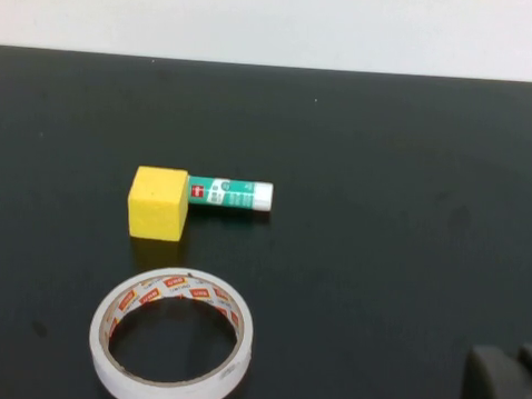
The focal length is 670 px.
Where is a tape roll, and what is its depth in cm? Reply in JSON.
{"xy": [148, 396], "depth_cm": 37.6}
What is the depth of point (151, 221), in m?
0.485
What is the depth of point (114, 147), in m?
0.576
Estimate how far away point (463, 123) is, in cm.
63.4
